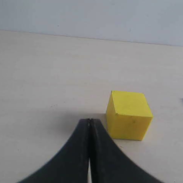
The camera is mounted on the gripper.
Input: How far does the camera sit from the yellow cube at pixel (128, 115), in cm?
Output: 29.7 centimeters
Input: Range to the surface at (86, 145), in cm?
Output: 8.7 centimeters
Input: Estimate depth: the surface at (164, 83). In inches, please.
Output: 19.3 inches
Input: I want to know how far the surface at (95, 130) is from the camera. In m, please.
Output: 0.100 meters
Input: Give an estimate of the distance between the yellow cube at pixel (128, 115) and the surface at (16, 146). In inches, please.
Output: 7.2 inches
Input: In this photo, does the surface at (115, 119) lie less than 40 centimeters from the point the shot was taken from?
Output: yes
